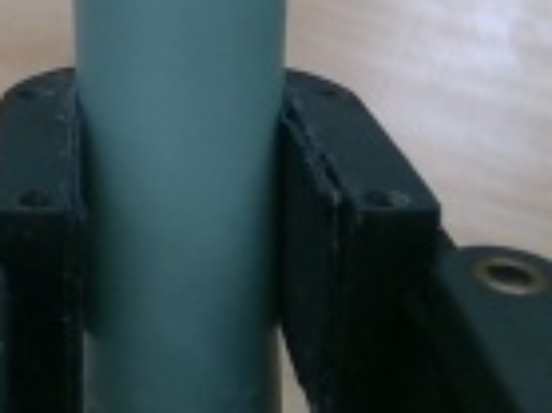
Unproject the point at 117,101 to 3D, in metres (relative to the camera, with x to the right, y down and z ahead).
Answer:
(-0.017, -0.011, 0.088)

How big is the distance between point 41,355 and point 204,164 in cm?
2.5

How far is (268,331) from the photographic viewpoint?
0.318 feet

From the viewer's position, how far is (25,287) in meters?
0.075

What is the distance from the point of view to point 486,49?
351 millimetres

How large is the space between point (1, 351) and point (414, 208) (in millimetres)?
37

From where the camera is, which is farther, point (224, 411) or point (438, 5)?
point (438, 5)

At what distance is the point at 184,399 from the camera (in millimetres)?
93

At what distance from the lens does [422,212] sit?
78 mm

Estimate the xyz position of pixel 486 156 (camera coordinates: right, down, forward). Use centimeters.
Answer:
(7.1, -1.8, 31.7)

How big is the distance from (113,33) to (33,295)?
2.8 centimetres

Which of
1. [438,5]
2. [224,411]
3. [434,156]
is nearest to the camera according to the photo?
[224,411]

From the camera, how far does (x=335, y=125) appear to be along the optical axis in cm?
9.2

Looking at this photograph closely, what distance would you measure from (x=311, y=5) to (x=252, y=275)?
276 mm

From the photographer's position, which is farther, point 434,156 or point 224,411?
point 434,156

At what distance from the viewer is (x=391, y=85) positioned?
33.1 centimetres

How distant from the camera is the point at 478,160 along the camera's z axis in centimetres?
31.5

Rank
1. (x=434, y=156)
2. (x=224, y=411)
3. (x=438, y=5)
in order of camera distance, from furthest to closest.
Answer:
1. (x=438, y=5)
2. (x=434, y=156)
3. (x=224, y=411)

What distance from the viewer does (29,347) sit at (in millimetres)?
77

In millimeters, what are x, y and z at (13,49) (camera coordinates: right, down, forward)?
(-100, -59, 315)

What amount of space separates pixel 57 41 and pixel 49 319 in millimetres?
263
